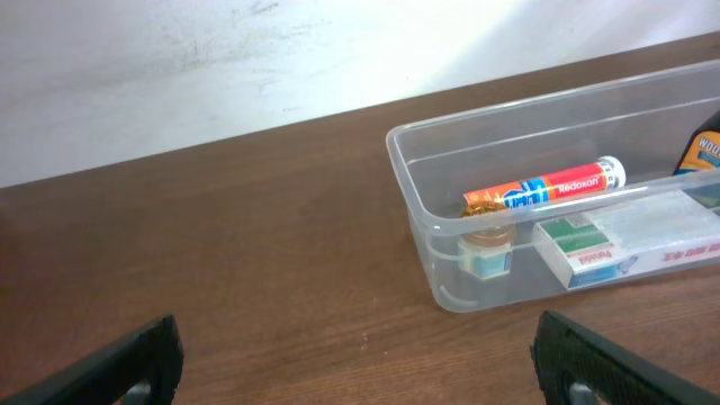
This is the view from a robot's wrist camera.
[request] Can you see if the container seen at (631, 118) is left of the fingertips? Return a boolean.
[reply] False
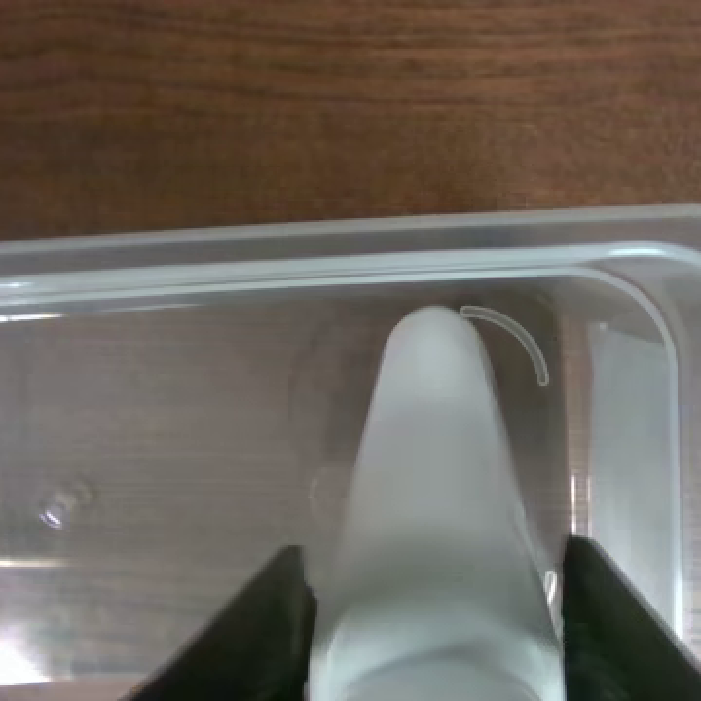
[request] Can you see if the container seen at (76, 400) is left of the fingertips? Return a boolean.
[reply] True
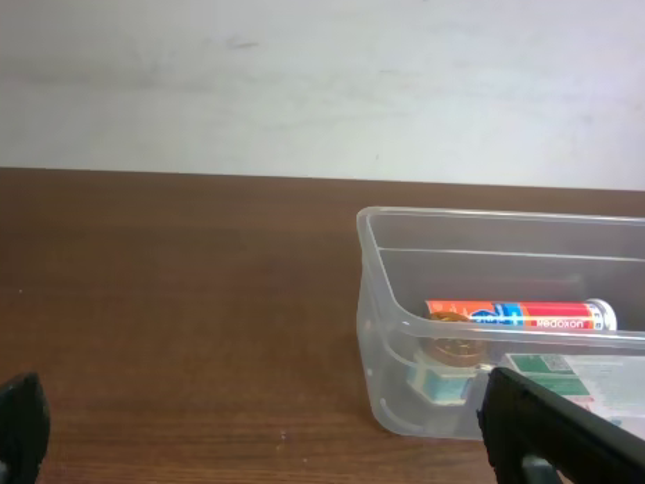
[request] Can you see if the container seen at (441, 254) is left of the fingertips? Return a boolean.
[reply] False
